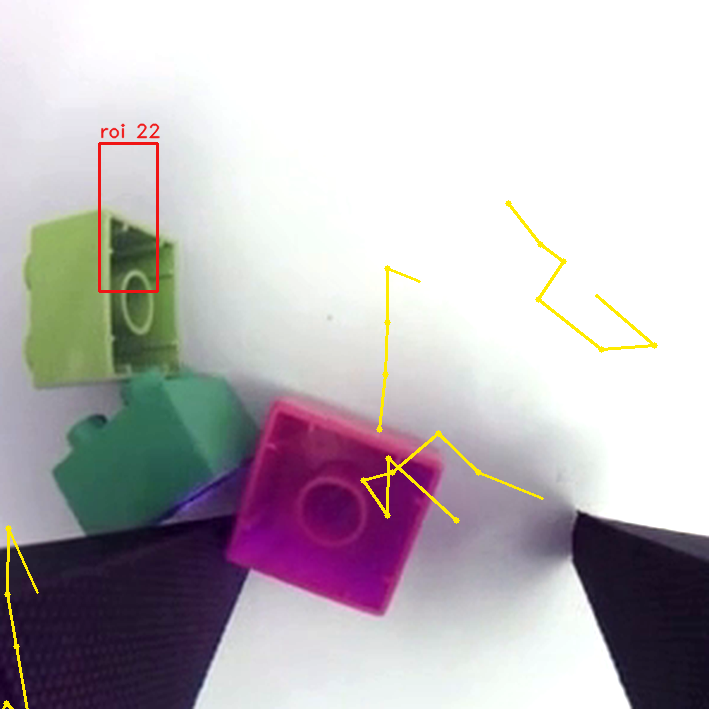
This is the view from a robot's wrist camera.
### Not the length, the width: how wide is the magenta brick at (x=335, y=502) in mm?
32 millimeters

